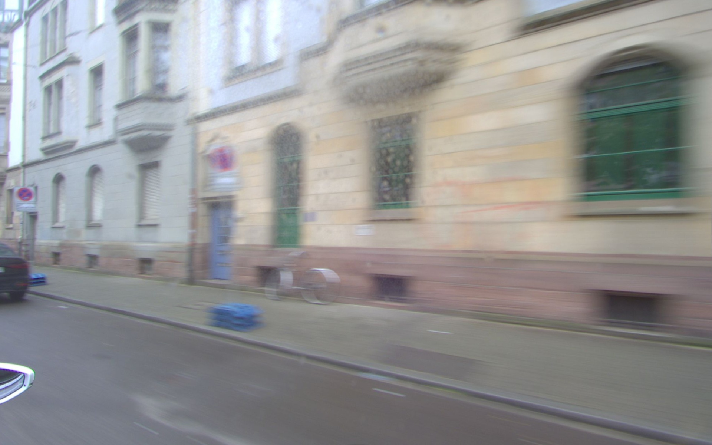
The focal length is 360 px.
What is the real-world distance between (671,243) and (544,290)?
1658mm

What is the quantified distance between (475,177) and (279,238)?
16.2 feet

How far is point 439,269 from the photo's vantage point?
6464mm

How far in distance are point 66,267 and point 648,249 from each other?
1896 cm

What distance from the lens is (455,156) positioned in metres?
6.39

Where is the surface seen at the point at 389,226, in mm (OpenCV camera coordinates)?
(635, -61, 7069)

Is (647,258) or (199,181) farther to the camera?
(199,181)

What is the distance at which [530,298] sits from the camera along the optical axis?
18.5 feet

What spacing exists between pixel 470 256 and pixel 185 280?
827 cm

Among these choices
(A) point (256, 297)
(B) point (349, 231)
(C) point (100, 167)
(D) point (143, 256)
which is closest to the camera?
(B) point (349, 231)

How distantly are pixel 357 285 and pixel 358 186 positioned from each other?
194 cm

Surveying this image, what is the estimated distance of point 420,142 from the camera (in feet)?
22.2

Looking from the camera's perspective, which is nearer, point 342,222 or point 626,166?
point 342,222

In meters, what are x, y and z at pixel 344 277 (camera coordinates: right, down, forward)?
(-0.24, 0.96, 7.55)

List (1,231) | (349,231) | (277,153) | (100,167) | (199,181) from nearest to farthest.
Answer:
(349,231) < (277,153) < (199,181) < (100,167) < (1,231)

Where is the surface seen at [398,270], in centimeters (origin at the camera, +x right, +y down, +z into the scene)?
(79, 76, 692)

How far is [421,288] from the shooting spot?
6.64m

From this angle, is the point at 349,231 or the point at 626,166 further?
the point at 626,166

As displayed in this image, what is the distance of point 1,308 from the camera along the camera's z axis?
25.7ft

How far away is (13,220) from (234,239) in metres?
18.2

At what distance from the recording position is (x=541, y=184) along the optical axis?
5.67 meters

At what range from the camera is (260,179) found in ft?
29.8

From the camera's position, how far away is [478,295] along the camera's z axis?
20.0 ft
